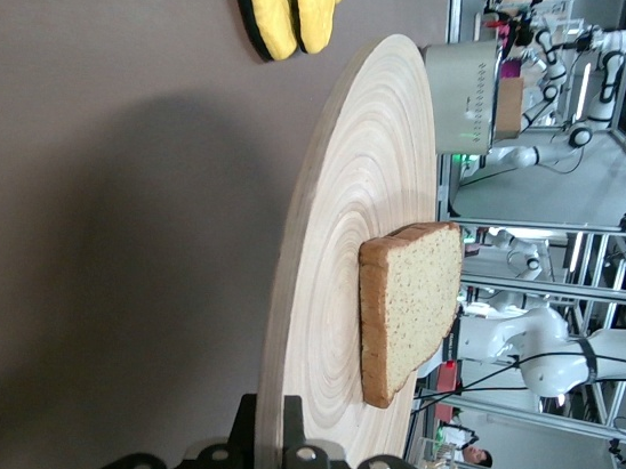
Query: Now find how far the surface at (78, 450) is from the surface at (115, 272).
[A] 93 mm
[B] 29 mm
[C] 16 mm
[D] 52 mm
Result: A
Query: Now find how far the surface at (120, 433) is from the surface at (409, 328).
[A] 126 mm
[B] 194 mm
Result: B
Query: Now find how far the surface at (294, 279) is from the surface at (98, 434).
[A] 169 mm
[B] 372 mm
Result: A
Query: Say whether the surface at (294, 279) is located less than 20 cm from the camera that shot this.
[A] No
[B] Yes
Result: B
